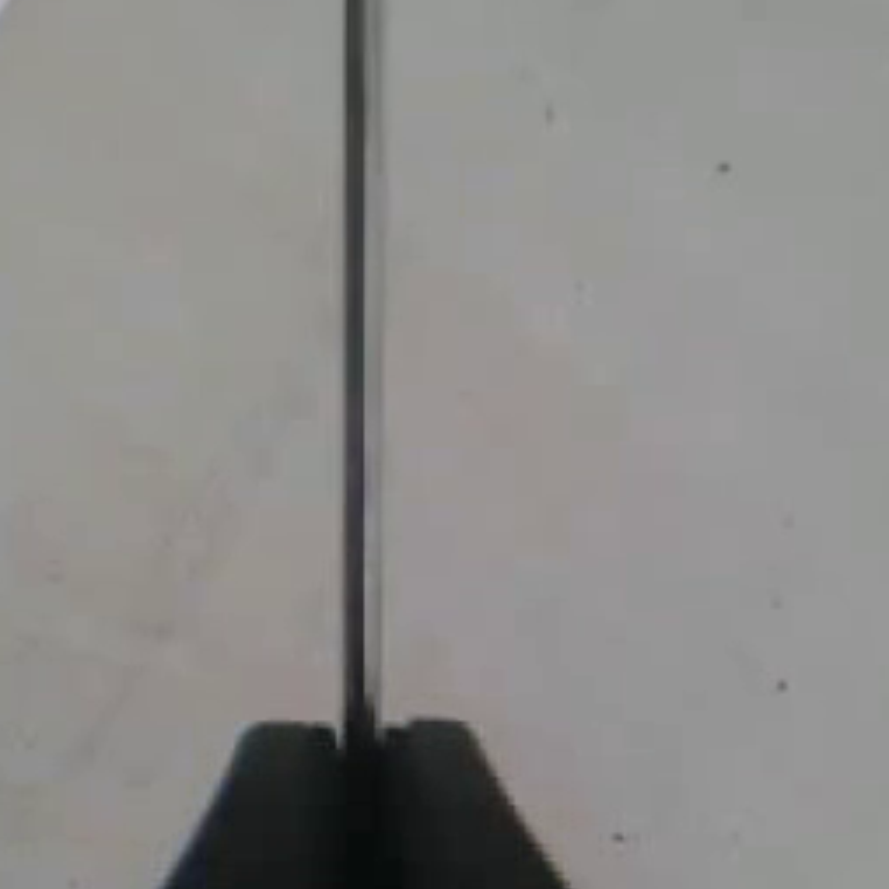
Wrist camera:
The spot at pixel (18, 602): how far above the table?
roughly 0.0 centimeters
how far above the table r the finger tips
roughly 9.6 centimeters
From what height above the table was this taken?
roughly 21.7 centimeters
